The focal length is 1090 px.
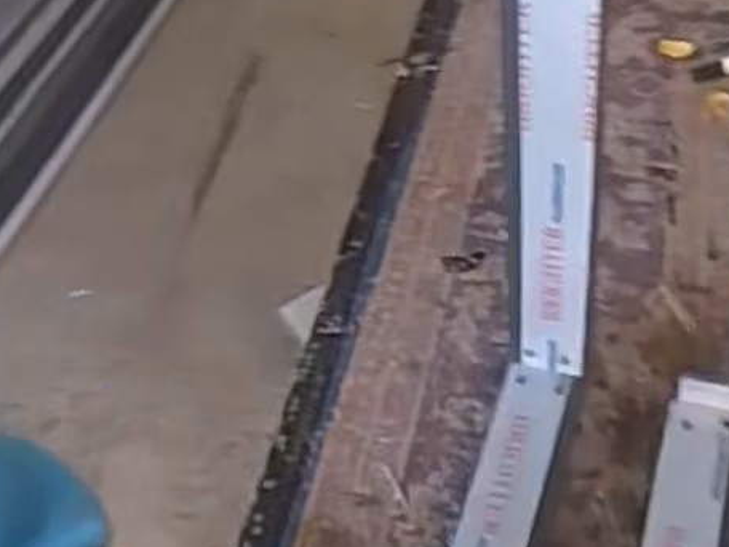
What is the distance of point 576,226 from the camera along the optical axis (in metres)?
0.60

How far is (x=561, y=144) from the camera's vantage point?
560mm

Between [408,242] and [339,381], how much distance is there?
0.433 ft

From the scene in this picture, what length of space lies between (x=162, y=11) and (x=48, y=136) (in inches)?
16.84

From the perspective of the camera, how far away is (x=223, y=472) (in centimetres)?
166.8

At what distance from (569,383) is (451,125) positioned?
30.6cm

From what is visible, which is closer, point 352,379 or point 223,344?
point 352,379

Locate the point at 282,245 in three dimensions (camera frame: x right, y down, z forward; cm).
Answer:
(-15.4, -5.8, 222.0)

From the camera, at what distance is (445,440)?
0.70 metres

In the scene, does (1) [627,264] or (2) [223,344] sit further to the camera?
(2) [223,344]

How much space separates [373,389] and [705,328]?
226 millimetres

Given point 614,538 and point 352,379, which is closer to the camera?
point 614,538

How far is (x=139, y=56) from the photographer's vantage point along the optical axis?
2260mm

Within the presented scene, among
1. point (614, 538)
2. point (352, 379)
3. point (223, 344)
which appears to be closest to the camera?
point (614, 538)

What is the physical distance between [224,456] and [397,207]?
911 mm

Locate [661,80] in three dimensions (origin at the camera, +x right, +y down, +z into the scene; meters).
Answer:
(0.255, -0.165, 0.912)

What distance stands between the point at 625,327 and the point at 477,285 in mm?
111

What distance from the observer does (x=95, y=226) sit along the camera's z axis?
6.868 ft

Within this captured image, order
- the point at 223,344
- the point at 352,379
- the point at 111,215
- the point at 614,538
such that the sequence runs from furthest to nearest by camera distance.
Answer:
the point at 111,215 → the point at 223,344 → the point at 352,379 → the point at 614,538

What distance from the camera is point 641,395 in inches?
27.94

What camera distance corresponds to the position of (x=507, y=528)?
24.75 inches

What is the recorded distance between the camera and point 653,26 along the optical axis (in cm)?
95.4

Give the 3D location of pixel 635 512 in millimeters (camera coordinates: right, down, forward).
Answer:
(161, 143, 656)
